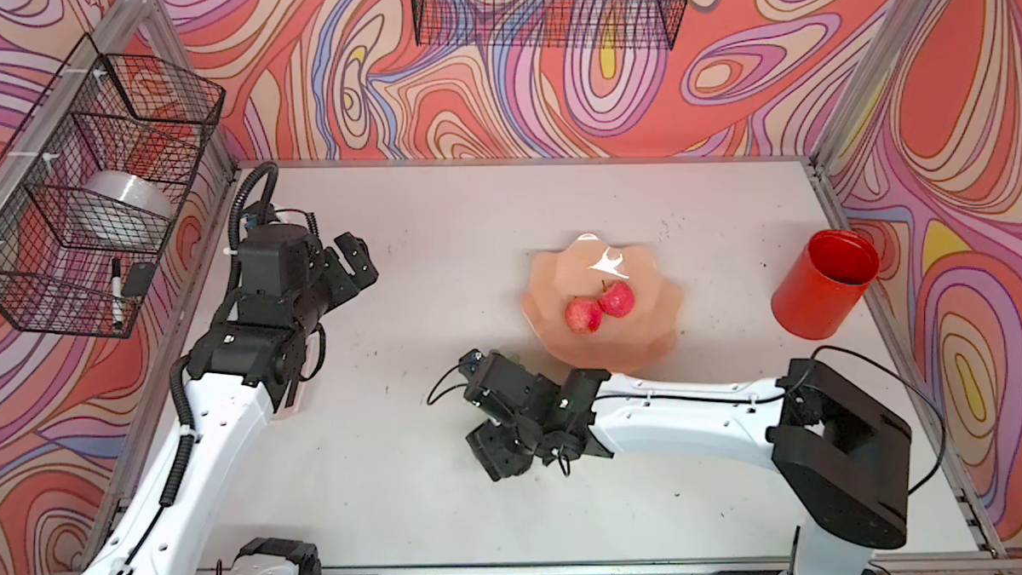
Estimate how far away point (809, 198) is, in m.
1.203
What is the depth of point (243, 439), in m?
0.502
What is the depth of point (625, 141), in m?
1.245
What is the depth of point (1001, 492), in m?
0.847
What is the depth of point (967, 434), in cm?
90.8
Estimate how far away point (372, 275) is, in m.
0.727
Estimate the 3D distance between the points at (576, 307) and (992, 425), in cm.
58.7
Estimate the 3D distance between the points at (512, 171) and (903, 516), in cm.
91.4
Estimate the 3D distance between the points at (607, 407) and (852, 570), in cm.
26.9
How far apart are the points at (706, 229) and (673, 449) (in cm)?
64.3
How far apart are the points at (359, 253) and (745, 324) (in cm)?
64.7
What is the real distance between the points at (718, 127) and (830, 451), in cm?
87.5
